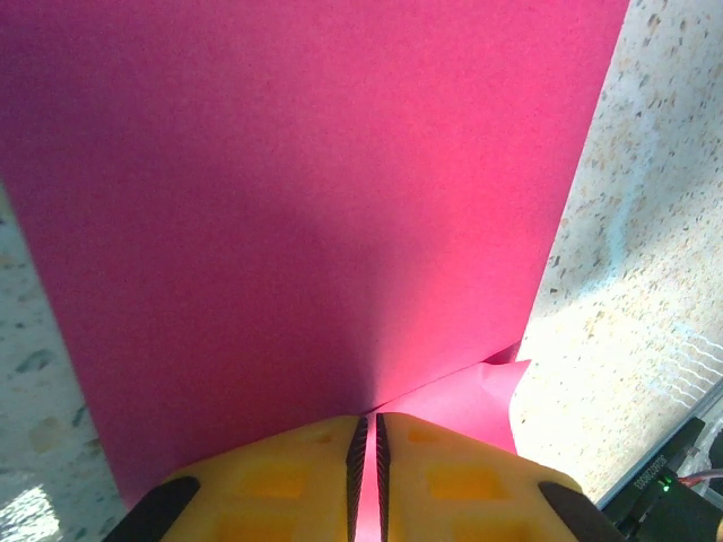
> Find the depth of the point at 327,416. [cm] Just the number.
8.3
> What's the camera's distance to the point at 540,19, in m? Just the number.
0.072
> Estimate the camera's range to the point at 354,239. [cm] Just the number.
6.9
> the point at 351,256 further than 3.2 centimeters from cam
Yes.
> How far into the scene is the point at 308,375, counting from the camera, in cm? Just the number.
7.5
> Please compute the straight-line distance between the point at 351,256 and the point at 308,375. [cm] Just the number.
2.2
